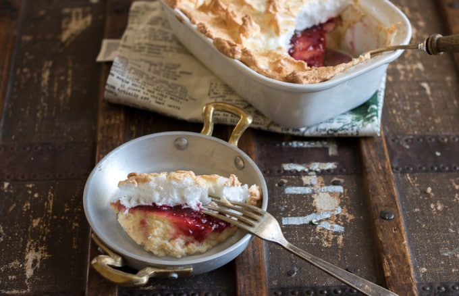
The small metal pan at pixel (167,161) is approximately five inches in width.
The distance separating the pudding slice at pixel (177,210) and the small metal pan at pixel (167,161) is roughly three inches.
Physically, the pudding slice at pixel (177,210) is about four inches in length.
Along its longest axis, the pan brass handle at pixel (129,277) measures three inches.
